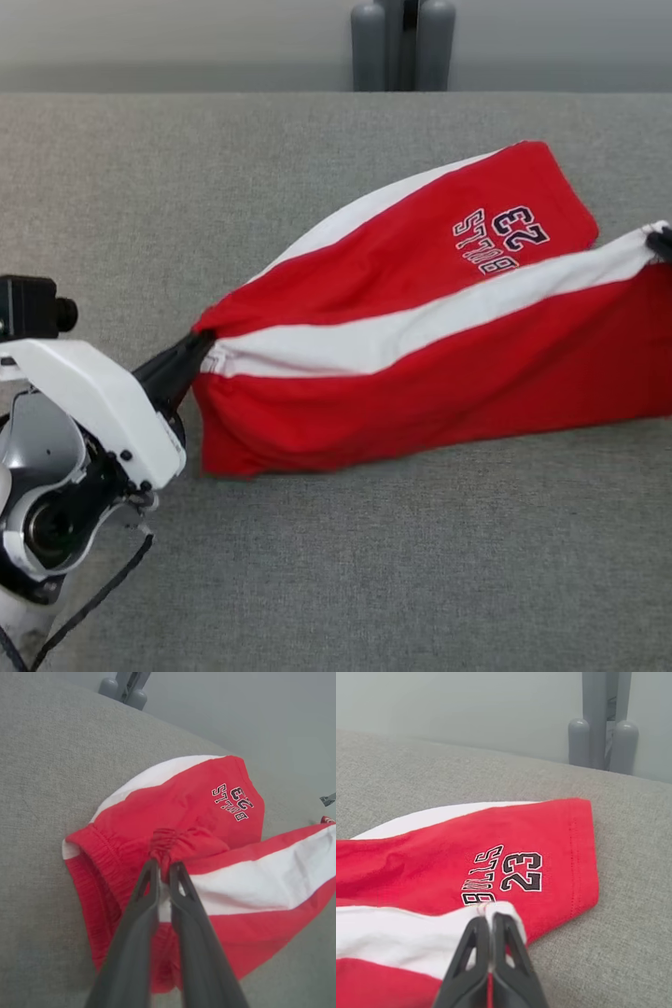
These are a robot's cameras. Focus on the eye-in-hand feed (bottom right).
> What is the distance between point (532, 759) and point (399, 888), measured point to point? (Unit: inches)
8.1 in
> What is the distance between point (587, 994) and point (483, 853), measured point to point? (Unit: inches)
5.0 in
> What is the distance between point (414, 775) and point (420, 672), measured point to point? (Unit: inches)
15.1 in
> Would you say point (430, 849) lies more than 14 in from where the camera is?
No
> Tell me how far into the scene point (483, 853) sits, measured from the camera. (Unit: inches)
10.4 in
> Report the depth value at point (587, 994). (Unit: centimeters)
19.3 cm
